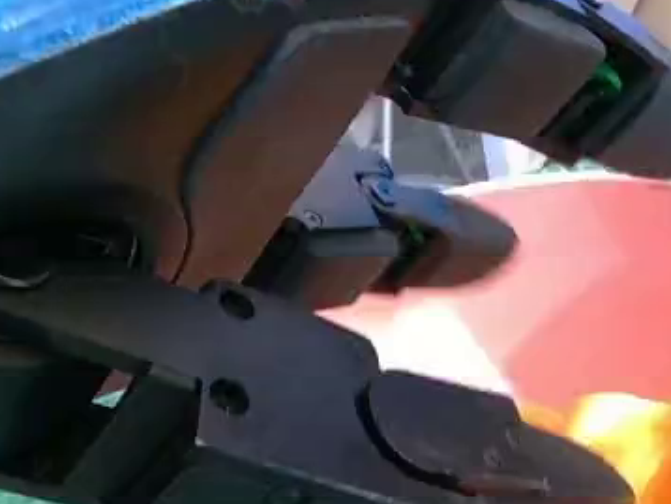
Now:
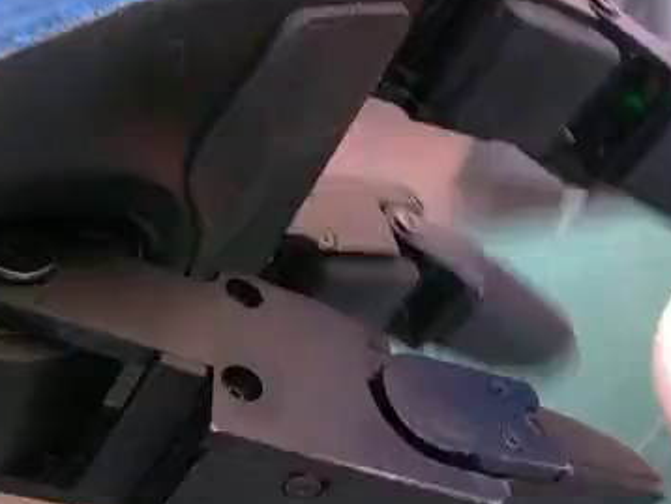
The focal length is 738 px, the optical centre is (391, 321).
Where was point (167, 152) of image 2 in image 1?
on the gripper
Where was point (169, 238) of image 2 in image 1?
on the gripper
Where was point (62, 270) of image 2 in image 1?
on the gripper
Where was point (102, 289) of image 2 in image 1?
on the gripper
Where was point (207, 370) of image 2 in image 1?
on the gripper
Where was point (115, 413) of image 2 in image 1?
on the gripper
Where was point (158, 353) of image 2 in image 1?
on the gripper
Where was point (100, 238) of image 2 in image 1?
on the gripper
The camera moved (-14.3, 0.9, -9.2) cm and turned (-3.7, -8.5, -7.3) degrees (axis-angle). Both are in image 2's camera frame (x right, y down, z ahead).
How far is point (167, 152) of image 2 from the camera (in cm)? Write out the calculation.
Same point in image 1: it moves with the camera, so can't triangulate
Depth: about 6.5 cm
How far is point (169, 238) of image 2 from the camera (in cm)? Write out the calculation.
Same point in image 1: it moves with the camera, so can't triangulate
Depth: about 7.2 cm
